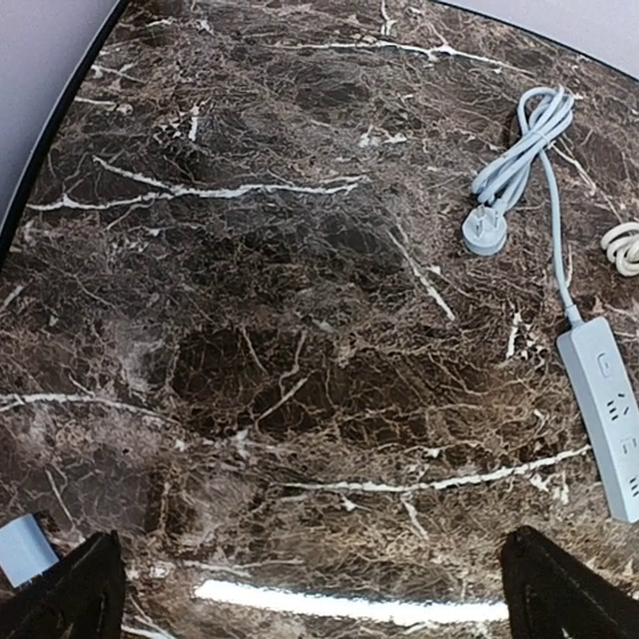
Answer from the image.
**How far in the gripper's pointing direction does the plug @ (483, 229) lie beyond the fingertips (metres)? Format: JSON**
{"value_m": 0.274}

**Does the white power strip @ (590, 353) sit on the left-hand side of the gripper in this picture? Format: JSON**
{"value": false}

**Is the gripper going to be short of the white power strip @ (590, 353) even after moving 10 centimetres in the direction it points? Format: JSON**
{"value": true}

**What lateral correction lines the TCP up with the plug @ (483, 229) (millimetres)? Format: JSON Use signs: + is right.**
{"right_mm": 133}

